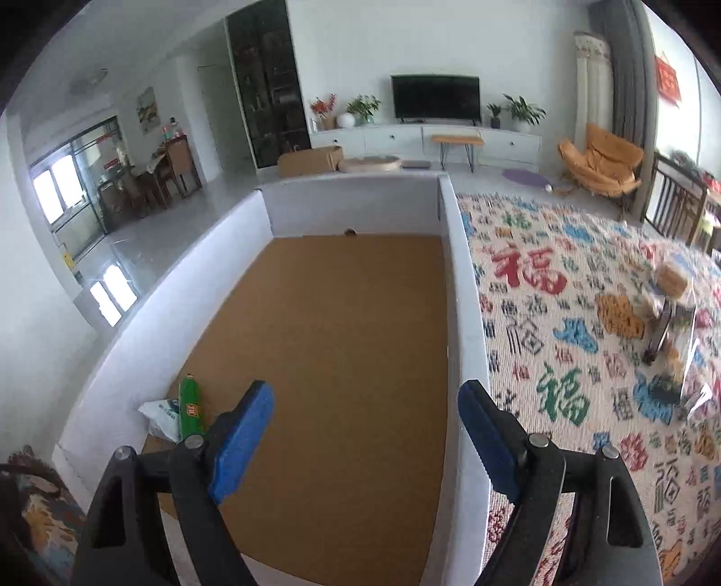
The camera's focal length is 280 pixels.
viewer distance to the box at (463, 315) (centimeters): 17.9
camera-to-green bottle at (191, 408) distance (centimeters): 22.8
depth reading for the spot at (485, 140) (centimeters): 208.9
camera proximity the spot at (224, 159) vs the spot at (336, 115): spot at (336, 115)
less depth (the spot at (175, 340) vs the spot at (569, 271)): spot at (175, 340)
